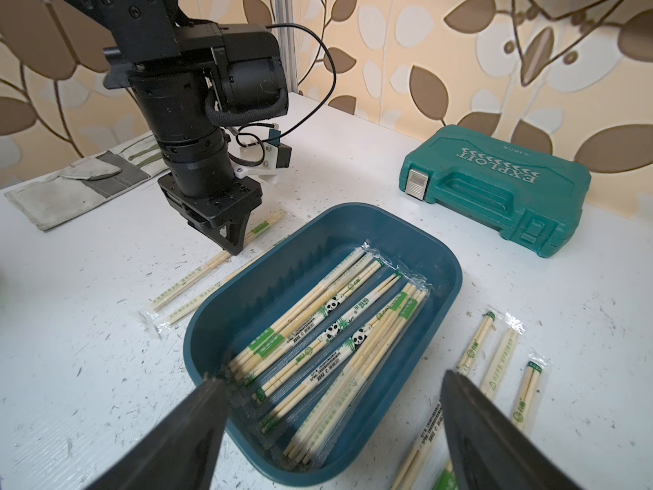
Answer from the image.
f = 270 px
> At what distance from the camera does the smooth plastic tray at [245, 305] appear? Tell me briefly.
Estimated at 27.8 cm.
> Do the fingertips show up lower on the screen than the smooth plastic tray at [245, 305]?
Yes.
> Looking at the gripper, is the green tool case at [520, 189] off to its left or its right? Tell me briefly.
Hmm, right.
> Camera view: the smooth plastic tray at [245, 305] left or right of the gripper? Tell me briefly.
Looks like left.
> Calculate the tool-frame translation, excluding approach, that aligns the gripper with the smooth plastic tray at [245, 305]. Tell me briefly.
You'd move 8.5 cm left and 9.0 cm down.
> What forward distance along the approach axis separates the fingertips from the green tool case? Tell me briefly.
About 32.2 cm along the axis.
